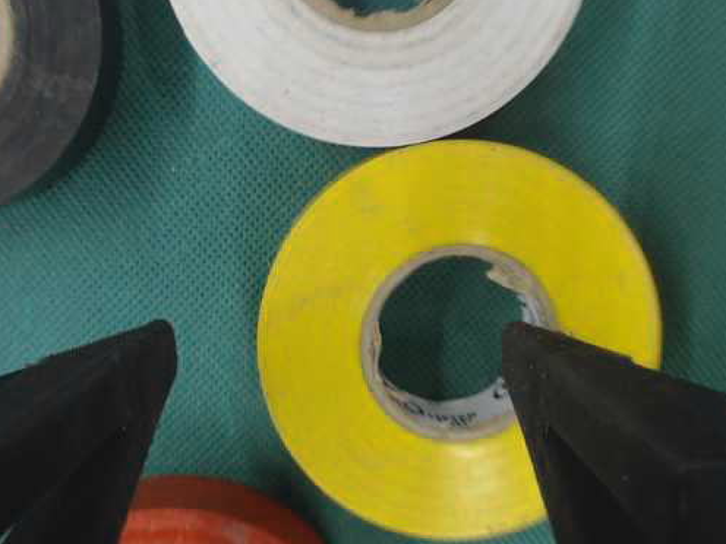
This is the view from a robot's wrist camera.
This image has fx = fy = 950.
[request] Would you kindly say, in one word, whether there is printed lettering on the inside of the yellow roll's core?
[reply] Yes
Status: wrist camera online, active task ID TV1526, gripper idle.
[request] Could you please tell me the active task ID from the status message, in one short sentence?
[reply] The active task ID is TV1526.
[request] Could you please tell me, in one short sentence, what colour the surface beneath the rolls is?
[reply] The surface is teal green.
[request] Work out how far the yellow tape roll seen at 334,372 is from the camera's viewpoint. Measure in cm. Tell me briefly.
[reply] 16.8 centimeters from the camera.
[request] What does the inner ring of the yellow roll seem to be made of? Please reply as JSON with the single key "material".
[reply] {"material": "cardboard"}
